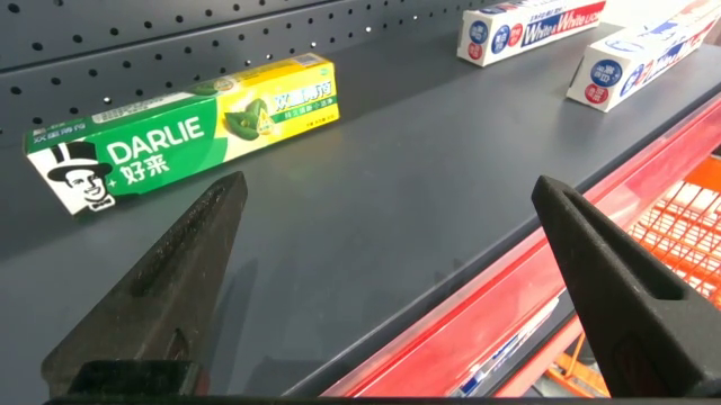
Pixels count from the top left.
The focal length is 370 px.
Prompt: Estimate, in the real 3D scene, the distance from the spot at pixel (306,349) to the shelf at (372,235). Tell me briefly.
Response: About 7.0 cm.

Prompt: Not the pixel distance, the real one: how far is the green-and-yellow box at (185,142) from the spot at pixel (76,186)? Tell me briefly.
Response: About 6.1 cm.

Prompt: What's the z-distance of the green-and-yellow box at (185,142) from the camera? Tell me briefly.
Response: It's 22.6 cm away.

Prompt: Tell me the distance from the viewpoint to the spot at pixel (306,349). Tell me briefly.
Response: I'd say 15.1 cm.

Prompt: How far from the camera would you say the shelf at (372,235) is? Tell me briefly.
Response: Estimated at 19.9 cm.

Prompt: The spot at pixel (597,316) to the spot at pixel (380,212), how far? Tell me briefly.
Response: 13.3 cm or so.

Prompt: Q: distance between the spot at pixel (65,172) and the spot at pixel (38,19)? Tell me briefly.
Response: Around 12.5 cm.

